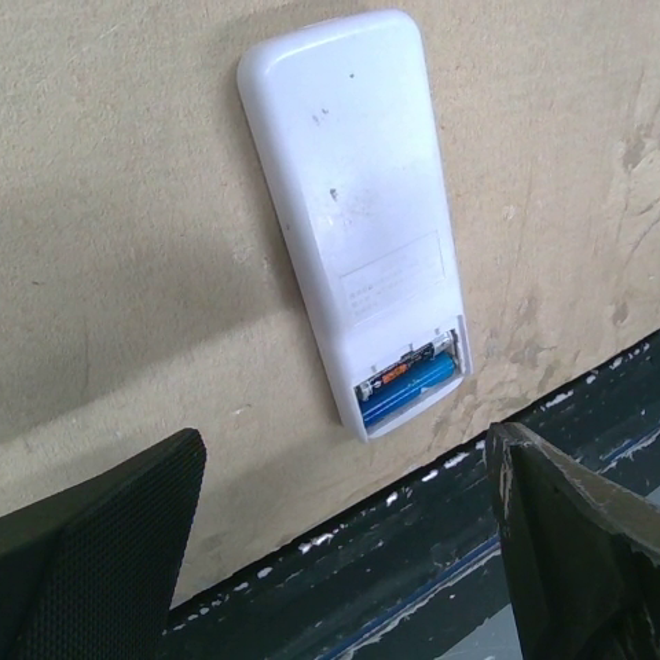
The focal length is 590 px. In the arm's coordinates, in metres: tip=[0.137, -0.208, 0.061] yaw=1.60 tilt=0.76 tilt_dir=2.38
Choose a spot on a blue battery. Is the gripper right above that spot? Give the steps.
Blue battery: at (429, 371)
Going straight down, the gripper lands at: (263, 363)
Error right in the image ≈ 0.061 m
Error up in the image ≈ -0.012 m
Image right, in the arm's axes = (cos(yaw), sin(yaw)) = (cos(1.60), sin(1.60)) = (-0.029, 1.000)
Image up, in the arm's axes = (-sin(yaw), cos(yaw)) = (-1.000, -0.029)
Move = error right × image right + error up × image up = 0.061 × (-0.029, 1.000) + (-0.012) × (-1.000, -0.029) = (0.010, 0.061) m
New position = tip + move = (0.137, -0.208) + (0.010, 0.061) = (0.147, -0.147) m
Length of the move = √(0.010² + 0.061²) = 0.062 m
Lined up (within 0.02 m)? 0.062 ≥ 0.02, so no
